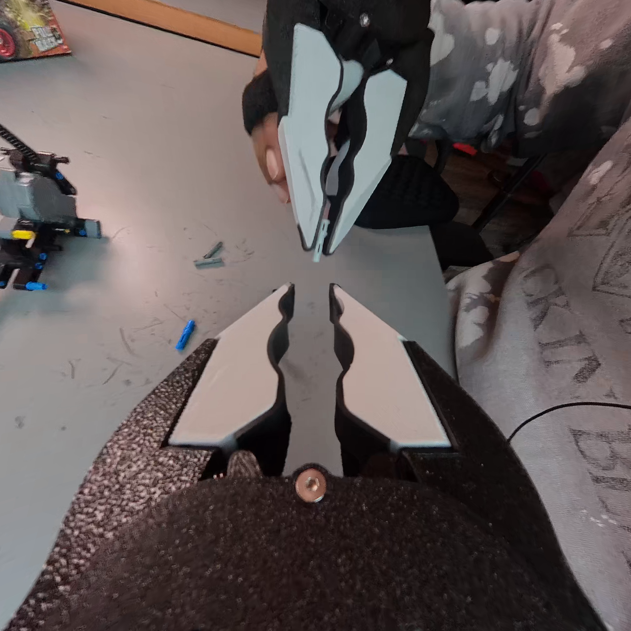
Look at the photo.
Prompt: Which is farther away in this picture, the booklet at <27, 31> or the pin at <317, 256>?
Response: The more distant is the booklet.

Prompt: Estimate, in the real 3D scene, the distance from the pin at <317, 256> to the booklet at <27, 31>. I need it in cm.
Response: Close to 49.7 cm.

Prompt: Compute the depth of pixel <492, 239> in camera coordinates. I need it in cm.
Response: About 158.3 cm from the camera.

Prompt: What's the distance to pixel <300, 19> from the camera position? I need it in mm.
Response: It's about 124 mm away.

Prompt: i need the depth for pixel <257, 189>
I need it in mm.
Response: I'd estimate 303 mm.

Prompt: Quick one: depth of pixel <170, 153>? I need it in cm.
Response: 30.3 cm from the camera.

